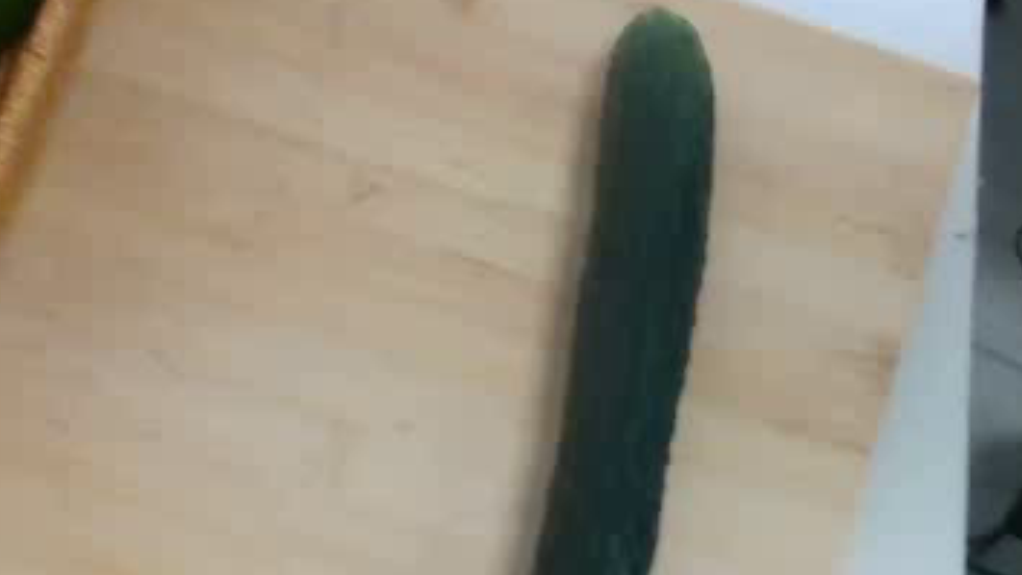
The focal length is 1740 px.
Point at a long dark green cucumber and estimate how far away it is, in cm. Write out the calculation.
Position in the image: (642, 270)
Edge pixels: (563, 425), (671, 442)
Size in pixels = √((671 - 563)² + (442 - 425)²) = 109 px
Real size ≈ 3.5 cm
Depth = focal length · real size / size in pixels = 1740 · 3.5 / 109 = 55.9 cm
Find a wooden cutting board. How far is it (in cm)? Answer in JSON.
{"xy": [168, 561], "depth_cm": 53.1}
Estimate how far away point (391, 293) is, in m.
0.581
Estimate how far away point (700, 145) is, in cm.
58.9
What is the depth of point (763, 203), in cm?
61.8
